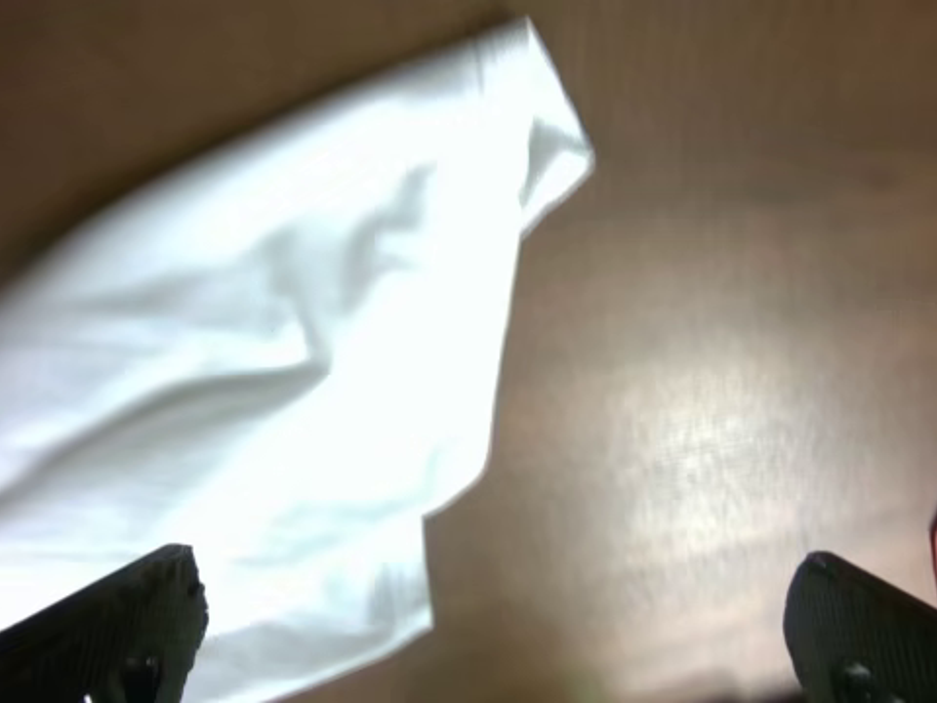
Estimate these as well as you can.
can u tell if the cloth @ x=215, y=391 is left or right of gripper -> Should be left.
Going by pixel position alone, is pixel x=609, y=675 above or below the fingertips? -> In the photo, pixel x=609, y=675 is below the fingertips.
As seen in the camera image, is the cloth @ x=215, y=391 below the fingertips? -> No.
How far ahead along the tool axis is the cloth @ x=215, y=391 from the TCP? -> About 0.171m, forward only.
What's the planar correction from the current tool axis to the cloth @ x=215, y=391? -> It's 0.123m left and 0.061m down.
